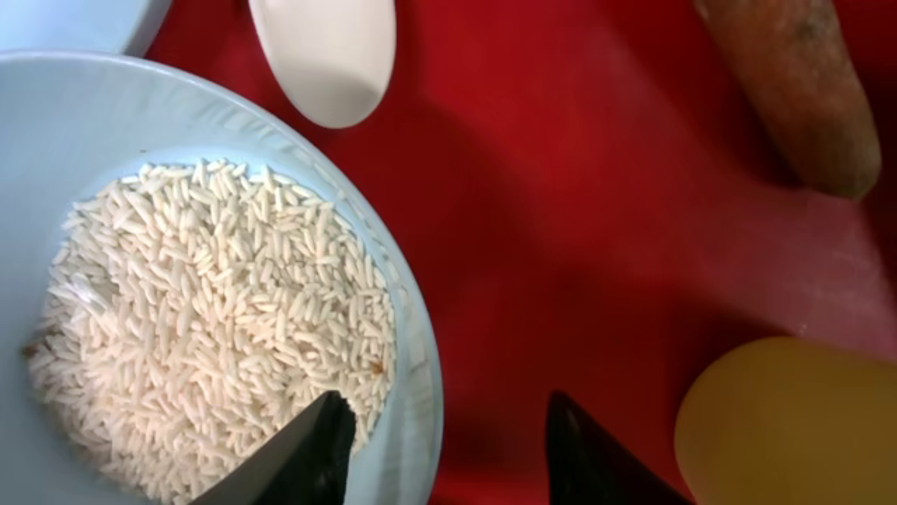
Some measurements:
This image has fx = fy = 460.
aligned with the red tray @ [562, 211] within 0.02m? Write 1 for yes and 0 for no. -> 0
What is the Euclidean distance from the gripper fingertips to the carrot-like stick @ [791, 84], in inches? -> Distance is 4in.
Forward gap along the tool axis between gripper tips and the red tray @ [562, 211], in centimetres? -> That'd be 4cm.
